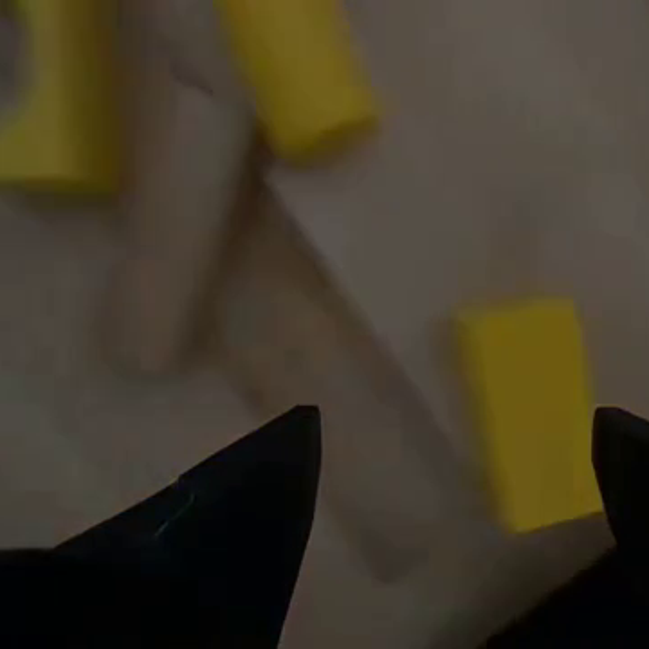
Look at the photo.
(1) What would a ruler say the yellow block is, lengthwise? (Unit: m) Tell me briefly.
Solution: It's about 0.06 m long.
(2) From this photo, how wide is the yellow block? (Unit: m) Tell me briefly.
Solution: Maybe 0.03 m.
